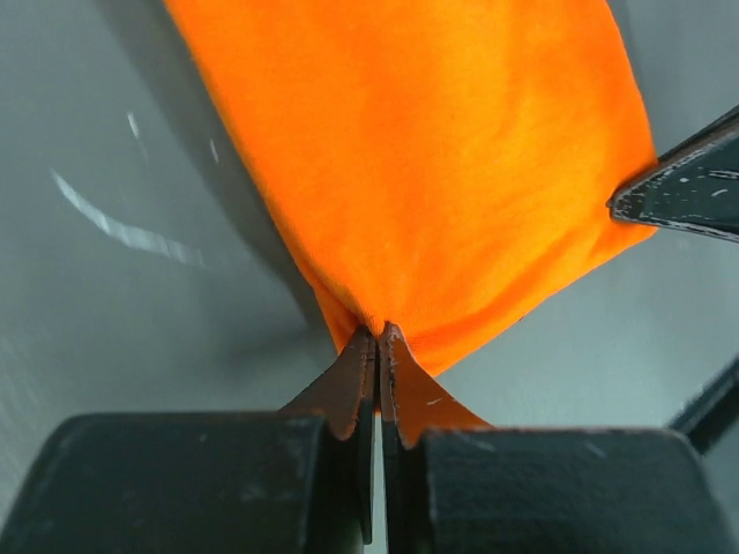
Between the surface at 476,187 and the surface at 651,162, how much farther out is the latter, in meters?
0.035 metres
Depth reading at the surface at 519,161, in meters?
0.167 metres
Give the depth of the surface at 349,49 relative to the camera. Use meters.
0.135 metres
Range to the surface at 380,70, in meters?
0.141 metres
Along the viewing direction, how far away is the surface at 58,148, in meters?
0.114 metres
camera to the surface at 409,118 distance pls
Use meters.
0.147 metres
